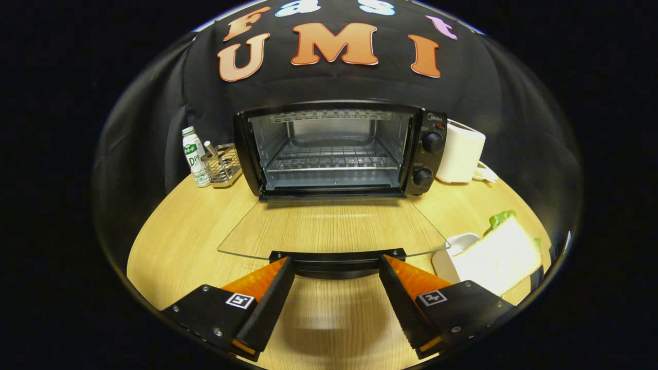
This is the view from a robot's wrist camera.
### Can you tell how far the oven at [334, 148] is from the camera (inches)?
~15.8 inches

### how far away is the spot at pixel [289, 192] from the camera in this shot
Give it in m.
~0.276 metres

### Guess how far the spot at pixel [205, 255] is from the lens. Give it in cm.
~19.0 centimetres

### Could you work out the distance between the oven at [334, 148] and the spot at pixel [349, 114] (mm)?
~195 millimetres

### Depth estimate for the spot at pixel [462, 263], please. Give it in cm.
~15.7 centimetres

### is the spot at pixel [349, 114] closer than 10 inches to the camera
yes

